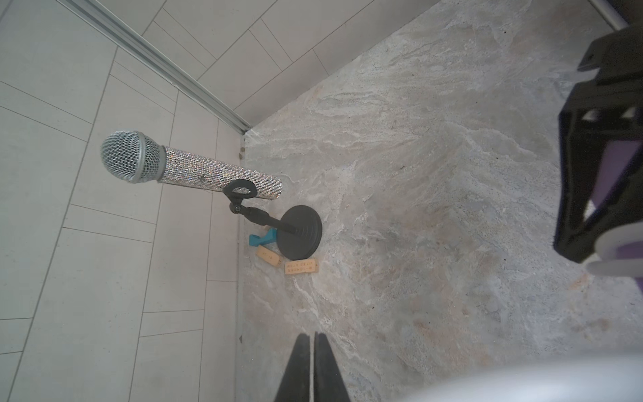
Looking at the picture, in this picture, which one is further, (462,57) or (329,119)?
(329,119)

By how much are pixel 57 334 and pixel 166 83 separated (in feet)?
1.646

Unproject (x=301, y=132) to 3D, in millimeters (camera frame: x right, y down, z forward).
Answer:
(-54, -165, 592)

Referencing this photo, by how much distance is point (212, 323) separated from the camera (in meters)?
0.472

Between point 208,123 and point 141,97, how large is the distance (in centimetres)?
15.7

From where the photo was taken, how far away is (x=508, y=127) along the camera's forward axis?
1.181 ft

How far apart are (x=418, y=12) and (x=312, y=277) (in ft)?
1.984

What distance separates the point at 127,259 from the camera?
380mm

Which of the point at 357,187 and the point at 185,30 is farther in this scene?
the point at 185,30

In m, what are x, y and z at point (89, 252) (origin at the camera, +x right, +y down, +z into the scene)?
(-0.371, 0.077, 0.342)

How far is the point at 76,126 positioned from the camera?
37.0cm

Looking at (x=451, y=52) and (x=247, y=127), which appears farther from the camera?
(x=247, y=127)

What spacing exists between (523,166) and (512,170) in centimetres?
1.3

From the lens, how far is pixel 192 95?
0.594 metres

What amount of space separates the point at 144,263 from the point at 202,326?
16.7 centimetres

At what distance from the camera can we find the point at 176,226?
47.0cm

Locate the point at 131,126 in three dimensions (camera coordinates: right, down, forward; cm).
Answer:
(-38.3, -14.0, 44.4)

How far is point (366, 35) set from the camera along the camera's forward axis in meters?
0.574

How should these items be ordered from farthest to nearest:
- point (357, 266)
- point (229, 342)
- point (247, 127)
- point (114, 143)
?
1. point (247, 127)
2. point (229, 342)
3. point (357, 266)
4. point (114, 143)

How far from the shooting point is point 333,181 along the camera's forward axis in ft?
1.617

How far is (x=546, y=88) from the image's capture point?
13.82 inches

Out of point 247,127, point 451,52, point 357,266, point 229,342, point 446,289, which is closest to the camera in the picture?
point 446,289

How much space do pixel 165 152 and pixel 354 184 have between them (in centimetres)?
32.5
